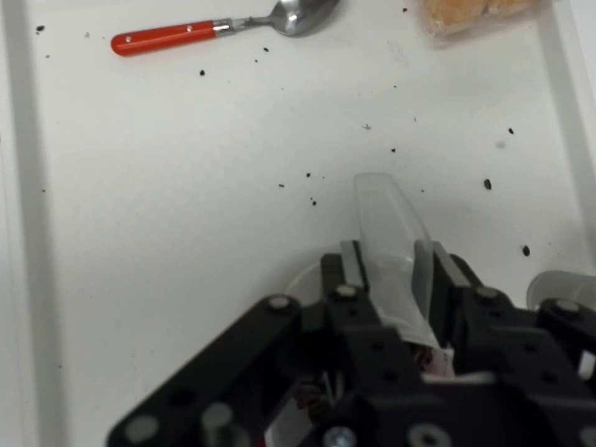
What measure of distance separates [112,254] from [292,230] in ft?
0.470

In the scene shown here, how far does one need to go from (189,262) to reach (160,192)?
0.061m

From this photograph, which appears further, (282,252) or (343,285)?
(282,252)

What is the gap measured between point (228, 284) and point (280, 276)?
0.041m

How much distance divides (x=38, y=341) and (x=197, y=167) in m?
0.179

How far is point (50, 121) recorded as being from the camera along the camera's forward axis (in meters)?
0.374

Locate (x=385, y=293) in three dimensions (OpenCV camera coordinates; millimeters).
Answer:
(28, 22, 145)

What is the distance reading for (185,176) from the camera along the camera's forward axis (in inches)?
14.39

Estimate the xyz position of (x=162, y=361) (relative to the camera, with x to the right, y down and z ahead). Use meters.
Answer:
(-0.104, 0.106, 0.353)

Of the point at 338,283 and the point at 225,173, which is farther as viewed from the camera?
the point at 225,173

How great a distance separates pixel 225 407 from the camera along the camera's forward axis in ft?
0.293

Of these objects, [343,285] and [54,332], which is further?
[54,332]

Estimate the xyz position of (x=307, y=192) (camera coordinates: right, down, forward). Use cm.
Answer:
(0.7, -2.4, 36.1)

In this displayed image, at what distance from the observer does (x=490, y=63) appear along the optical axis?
0.369 m

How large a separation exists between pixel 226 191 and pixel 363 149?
0.373ft

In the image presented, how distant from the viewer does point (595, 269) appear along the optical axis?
1.137ft

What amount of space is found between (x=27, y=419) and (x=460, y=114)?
411 mm

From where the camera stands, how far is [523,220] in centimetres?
35.3

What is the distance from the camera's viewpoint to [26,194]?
1.188 ft

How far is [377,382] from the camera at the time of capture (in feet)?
0.288

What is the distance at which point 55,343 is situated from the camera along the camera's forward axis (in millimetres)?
354
